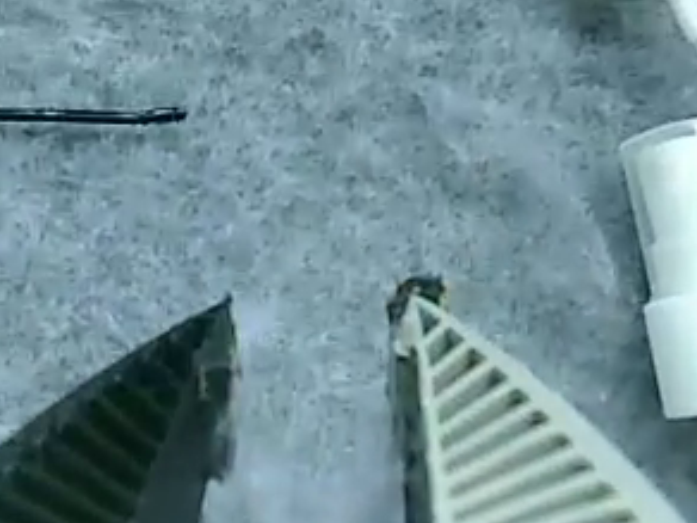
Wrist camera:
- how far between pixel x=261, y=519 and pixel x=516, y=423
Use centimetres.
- Somewhere around 6.8 cm.
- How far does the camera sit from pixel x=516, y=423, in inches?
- Maybe 4.4 in.
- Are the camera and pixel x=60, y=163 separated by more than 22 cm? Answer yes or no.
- No
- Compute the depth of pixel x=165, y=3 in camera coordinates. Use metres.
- Somewhere near 0.176 m.
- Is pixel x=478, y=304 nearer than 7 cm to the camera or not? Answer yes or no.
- No
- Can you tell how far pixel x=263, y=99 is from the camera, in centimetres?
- Its depth is about 17.4 cm.
